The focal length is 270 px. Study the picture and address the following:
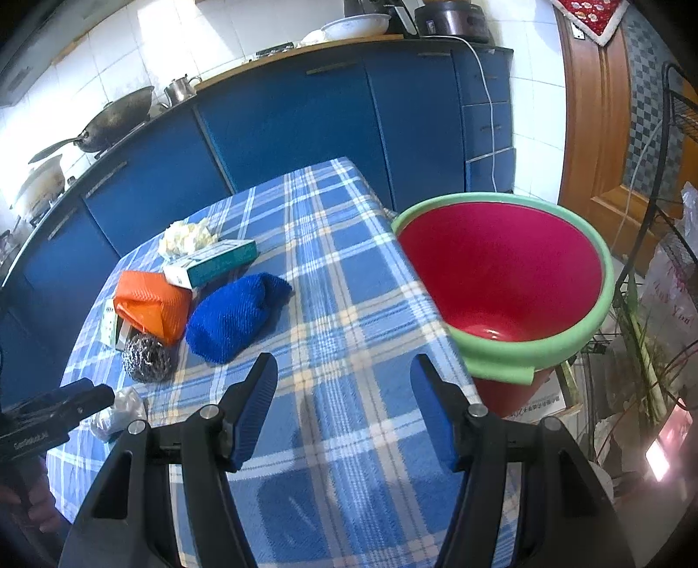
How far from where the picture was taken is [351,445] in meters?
0.12

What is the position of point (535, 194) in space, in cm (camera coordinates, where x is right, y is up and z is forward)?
(97.0, 48.1, 105.4)

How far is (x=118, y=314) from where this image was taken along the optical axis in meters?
0.20

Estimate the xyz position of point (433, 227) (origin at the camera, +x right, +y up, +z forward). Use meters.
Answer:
(0.114, 0.079, 0.328)

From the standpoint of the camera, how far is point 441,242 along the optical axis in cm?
34.3

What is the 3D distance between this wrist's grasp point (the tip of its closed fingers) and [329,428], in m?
0.04

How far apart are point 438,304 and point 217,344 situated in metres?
0.33

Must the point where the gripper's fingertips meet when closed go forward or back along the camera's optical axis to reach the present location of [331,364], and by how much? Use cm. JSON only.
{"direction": "forward", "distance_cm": 3.4}

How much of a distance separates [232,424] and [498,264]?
1.270 ft

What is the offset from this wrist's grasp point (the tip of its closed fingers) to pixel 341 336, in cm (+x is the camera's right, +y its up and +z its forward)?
(-0.4, 0.5, 4.7)

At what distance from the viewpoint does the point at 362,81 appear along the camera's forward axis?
0.59 meters

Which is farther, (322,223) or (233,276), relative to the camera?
(322,223)

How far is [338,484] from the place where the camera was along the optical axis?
11.0 centimetres

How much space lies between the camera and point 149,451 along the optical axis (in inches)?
2.09

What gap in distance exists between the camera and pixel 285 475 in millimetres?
119

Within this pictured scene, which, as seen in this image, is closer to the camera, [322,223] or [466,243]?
[322,223]

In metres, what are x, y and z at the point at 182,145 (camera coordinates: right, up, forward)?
(-0.400, 0.350, 0.495)

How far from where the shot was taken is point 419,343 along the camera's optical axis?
156mm

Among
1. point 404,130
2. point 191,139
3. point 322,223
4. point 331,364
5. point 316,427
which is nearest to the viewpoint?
point 316,427

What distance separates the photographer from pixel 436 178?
0.92 m

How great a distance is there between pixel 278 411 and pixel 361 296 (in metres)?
0.10

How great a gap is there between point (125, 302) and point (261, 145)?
553mm

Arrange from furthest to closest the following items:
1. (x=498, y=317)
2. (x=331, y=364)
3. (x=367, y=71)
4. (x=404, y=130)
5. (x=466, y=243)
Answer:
(x=404, y=130) > (x=367, y=71) > (x=498, y=317) > (x=466, y=243) > (x=331, y=364)

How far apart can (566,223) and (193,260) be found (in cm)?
40.7

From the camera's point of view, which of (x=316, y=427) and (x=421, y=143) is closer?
(x=316, y=427)

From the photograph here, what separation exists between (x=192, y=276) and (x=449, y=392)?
21.1 centimetres

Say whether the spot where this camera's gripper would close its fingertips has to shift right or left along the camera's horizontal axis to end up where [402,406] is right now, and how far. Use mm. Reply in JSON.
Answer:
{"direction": "right", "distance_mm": 29}
